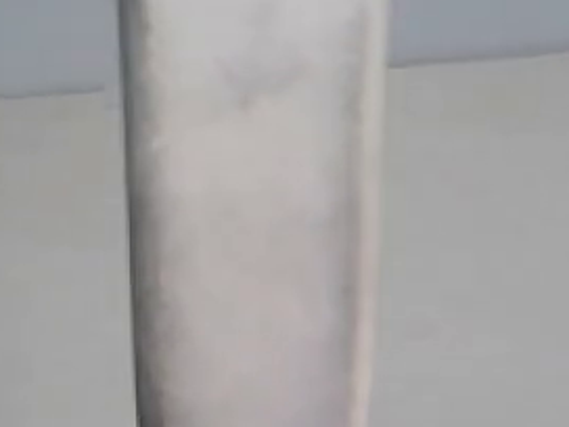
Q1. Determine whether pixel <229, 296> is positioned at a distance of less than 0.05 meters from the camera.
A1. No.

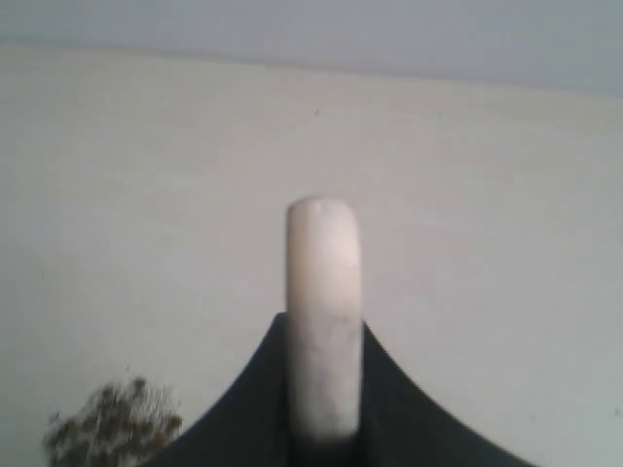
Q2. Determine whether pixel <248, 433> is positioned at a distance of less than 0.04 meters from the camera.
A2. No.

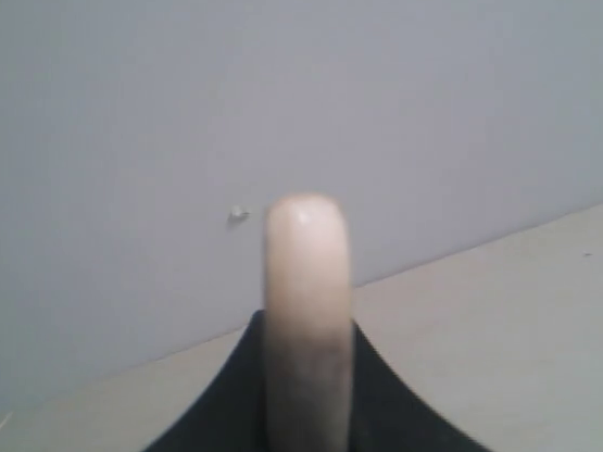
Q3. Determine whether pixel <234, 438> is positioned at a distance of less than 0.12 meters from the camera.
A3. Yes.

